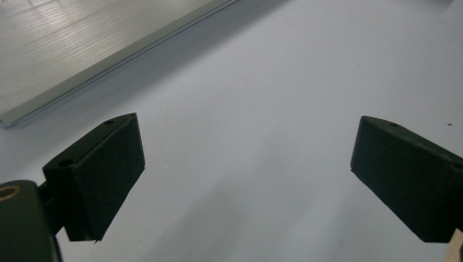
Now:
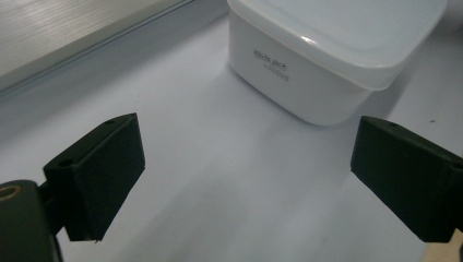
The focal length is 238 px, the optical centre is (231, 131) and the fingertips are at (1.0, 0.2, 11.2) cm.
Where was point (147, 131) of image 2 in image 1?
[169, 139]
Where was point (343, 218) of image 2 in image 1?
[355, 221]
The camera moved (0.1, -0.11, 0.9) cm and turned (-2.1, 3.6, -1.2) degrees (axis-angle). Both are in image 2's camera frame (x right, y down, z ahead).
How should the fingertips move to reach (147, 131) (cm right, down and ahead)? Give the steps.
Match in image 1: (169, 139)
Lens distortion: small
Corrected for the turn = (169, 139) rotated by (2.1, -3.6, 1.2) degrees = (153, 129)
Parallax in x = 153 - 147 = 6 px, too small to triangulate
Depth by eye ~ 15.8 cm
Right of the camera = (x - centre x) * depth / focal length = (147 - 231) * 15.8 / 238 = -5.6 cm
Down from the camera = (y - centre y) * depth / focal length = (131 - 131) * 15.8 / 238 = 0.0 cm
Offset = (right, down, depth) - fingertips = (-5.6, 0.0, 15.8) - (1.0, 0.2, 11.2) = (-6.6, -0.2, 4.6) cm
Between the fingers? no
